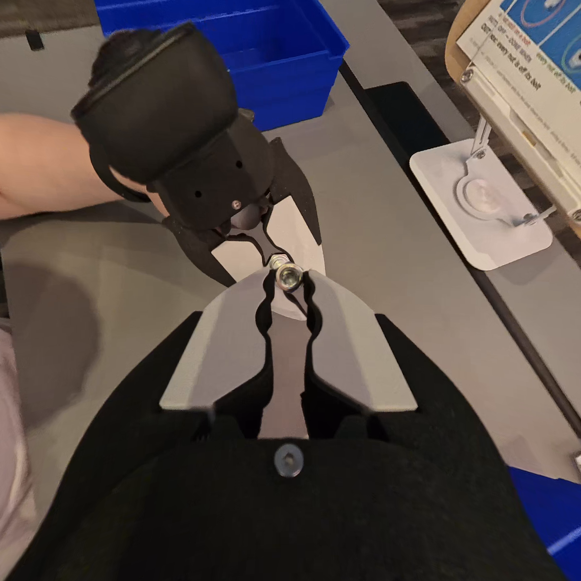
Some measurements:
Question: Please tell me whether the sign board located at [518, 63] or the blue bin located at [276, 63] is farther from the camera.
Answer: Depth comparison of the sign board located at [518, 63] and the blue bin located at [276, 63]: the farther is the blue bin.

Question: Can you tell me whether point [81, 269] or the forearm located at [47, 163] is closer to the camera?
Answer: Looking at point [81, 269] and the forearm located at [47, 163], what sits nearer the lens is the forearm located at [47, 163].

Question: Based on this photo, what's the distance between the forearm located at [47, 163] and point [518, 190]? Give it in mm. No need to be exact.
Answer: The actual distance between the forearm located at [47, 163] and point [518, 190] is close to 635 millimetres.

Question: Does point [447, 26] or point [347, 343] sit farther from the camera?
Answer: Between point [447, 26] and point [347, 343], the more distant from the lens is point [447, 26].

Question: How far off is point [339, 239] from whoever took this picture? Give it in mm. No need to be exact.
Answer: The estimated depth of point [339, 239] from the camera is 357 millimetres.

